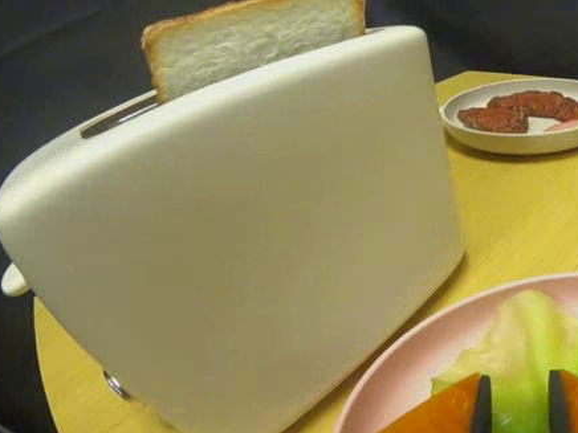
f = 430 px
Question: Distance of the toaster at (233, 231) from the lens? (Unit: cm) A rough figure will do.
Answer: 16

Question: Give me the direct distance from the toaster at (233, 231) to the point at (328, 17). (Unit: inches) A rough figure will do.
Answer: 4

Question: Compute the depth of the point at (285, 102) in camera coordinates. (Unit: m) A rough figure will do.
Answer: 0.16

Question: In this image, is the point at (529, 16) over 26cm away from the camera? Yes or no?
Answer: Yes.

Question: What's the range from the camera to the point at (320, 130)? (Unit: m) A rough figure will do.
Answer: 0.17

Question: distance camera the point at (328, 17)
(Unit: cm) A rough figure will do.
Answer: 18

